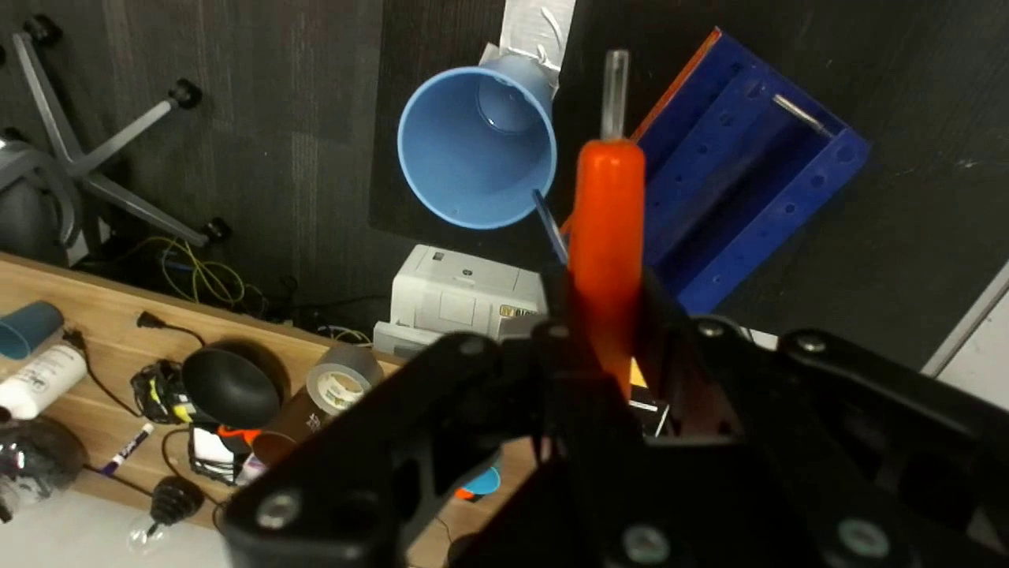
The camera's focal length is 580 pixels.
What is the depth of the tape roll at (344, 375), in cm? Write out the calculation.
Physical size ≈ 12.5 cm
Opposite edges: (313, 400), (370, 352)
Size in pixels = √((370 − 313)² + (400 − 352)²) = 75 px
Distance = focal length × physical size / size in pixels = 580 × 12.5 / 75 = 96.7 cm
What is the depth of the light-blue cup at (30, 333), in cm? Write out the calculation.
Physical size ≈ 7.1 cm
Opposite edges: (19, 309), (37, 347)
Size in pixels = √((37 − 19)² + (347 − 309)²) = 42 px
Distance = focal length × physical size / size in pixels = 580 × 7.1 / 42 = 98.0 cm
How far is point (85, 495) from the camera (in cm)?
132.0
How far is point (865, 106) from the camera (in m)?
0.398
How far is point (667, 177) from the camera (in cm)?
36.0
